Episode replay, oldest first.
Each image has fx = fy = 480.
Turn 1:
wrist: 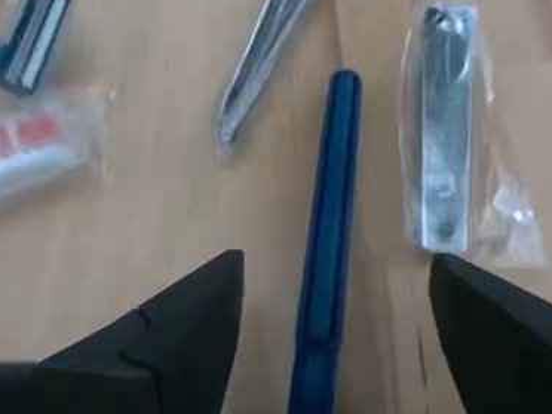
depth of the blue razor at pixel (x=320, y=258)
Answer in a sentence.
The z-distance from the camera to the blue razor at pixel (x=320, y=258) is 11.7 cm.

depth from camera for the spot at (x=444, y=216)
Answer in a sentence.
The camera is separated from the spot at (x=444, y=216) by 12.5 cm.

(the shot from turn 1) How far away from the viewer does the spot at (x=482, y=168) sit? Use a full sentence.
The distance from the camera to the spot at (x=482, y=168) comes out to 13.6 cm.

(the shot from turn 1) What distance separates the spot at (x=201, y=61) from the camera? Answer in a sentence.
The range from the camera to the spot at (x=201, y=61) is 16.1 cm.

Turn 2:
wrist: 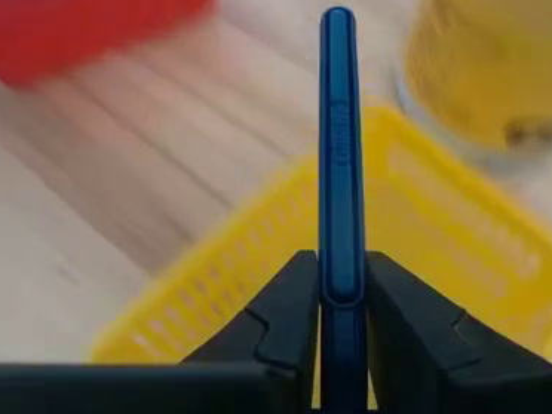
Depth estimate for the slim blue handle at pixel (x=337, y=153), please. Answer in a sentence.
The camera sees the slim blue handle at pixel (x=337, y=153) at a depth of 10.5 cm.

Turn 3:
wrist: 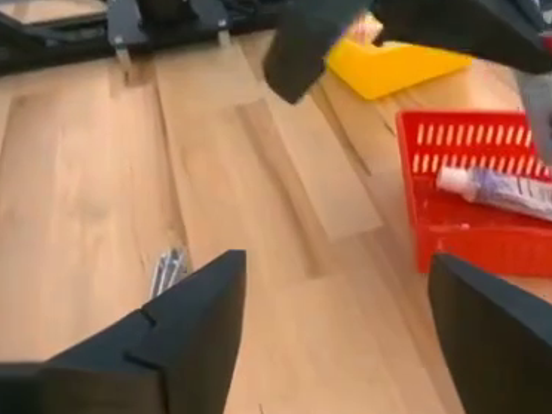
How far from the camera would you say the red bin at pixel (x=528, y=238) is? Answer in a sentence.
The estimated depth of the red bin at pixel (x=528, y=238) from the camera is 26.0 cm.

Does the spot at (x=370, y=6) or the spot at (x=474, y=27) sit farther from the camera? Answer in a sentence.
Of the spot at (x=370, y=6) and the spot at (x=474, y=27), the camera is farther from the spot at (x=474, y=27).

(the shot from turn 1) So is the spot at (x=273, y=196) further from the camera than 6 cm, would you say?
yes

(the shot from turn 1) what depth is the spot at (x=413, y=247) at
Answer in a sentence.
From where the picture was taken, the spot at (x=413, y=247) is about 12.6 cm away.

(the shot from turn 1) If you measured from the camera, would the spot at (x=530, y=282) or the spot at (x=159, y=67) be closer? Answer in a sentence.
For the spot at (x=530, y=282) versus the spot at (x=159, y=67), closer to the camera is the spot at (x=530, y=282).

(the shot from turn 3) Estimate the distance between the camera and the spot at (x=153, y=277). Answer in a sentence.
The distance between the lens and the spot at (x=153, y=277) is 31.6 cm.

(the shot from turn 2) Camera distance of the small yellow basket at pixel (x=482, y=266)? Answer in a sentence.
From the look of it, the small yellow basket at pixel (x=482, y=266) is 20.5 cm from the camera.

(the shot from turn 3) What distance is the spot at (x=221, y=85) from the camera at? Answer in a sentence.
The distance between the lens and the spot at (x=221, y=85) is 46.3 cm.

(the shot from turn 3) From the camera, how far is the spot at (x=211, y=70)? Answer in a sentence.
Relative to the camera, the spot at (x=211, y=70) sits at a depth of 48.3 cm.

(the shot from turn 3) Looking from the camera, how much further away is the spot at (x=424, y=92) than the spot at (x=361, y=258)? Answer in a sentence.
The spot at (x=424, y=92) is farther from the camera than the spot at (x=361, y=258) by 12.2 cm.

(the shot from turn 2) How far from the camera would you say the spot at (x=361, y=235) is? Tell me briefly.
The spot at (x=361, y=235) is at a depth of 9.8 cm.

